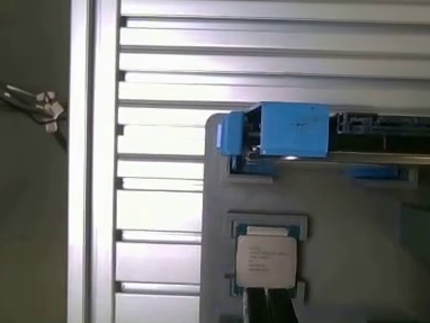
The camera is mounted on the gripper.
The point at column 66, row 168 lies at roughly 115cm from the camera.
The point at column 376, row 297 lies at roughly 32cm from the camera.
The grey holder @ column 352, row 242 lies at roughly 32cm from the camera.
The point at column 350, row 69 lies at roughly 33cm from the camera.
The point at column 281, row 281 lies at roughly 31cm from the camera.
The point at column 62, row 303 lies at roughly 116cm from the camera.
